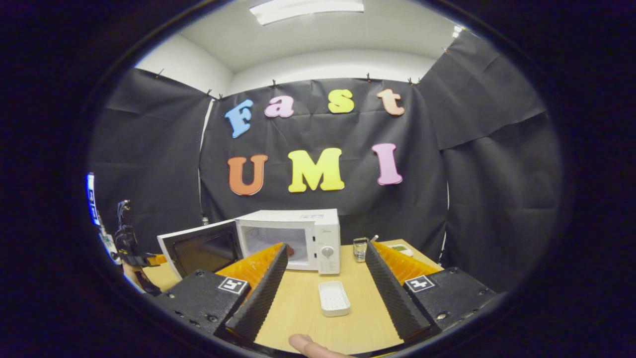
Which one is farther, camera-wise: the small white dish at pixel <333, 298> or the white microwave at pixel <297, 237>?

Looks like the white microwave.

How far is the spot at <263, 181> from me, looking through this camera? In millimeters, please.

It's about 1009 mm away.

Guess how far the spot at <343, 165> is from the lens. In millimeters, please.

Maybe 1007 mm.

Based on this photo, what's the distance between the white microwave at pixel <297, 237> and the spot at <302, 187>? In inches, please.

Straight line: 14.0 in.

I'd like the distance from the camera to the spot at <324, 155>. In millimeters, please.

Maybe 1013 mm.

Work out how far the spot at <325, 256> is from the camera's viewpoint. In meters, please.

The spot at <325, 256> sits about 0.505 m away.

